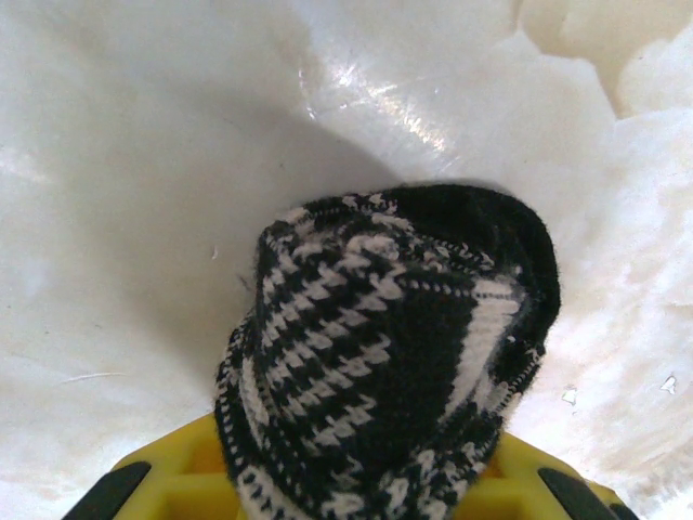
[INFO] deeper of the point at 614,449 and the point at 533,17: The point at 614,449
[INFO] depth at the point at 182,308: 8.6cm
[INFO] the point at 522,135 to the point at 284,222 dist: 5.0cm
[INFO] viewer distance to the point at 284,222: 7.9cm
